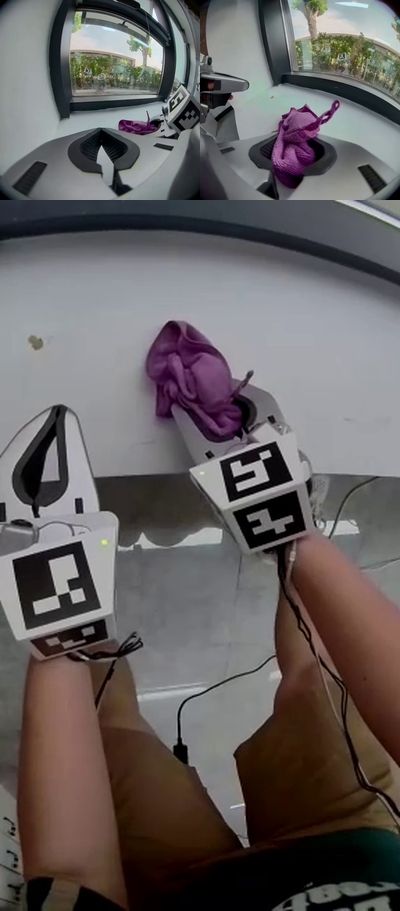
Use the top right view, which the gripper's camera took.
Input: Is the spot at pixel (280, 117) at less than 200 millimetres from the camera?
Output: yes
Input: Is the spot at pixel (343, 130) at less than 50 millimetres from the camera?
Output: no
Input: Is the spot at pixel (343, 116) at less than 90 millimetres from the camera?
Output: no
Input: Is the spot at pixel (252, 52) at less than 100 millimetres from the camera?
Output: no
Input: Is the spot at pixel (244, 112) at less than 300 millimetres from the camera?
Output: yes
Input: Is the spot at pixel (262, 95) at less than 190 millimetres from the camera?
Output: no
